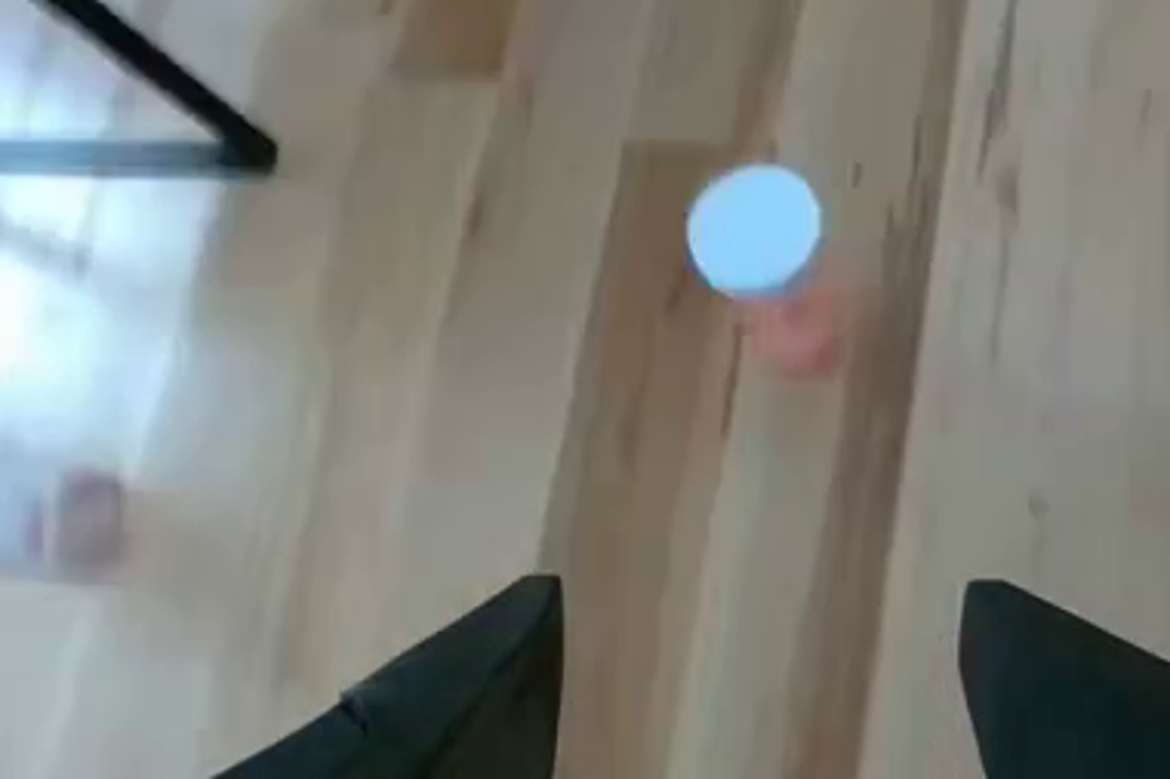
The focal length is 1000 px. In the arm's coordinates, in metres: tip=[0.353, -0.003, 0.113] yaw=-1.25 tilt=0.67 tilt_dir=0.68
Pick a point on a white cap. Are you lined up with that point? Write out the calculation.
White cap: at (762, 238)
Where the gripper would land if lowered vertically: (887, 682)
Gap right in the image ≈ -0.014 m
Gap up in the image ≈ 0.082 m
Image right, in the arm's axes = (cos(yaw), sin(yaw)) = (cos(-1.25), sin(-1.25)) = (0.315, -0.949)
Image up, in the arm's axes = (-sin(yaw), cos(yaw)) = (0.949, 0.315)
Move = gap right × image right + gap up × image up = -0.014 × (0.315, -0.949) + 0.082 × (0.949, 0.315) = (0.073, 0.039) m
New position = tip + move = (0.353, -0.003) + (0.073, 0.039) = (0.426, 0.036) m
Length of the move = √(0.073² + 0.039²) = 0.083 m
Lined up (within 0.02 m)? 0.083 ≥ 0.02, so no
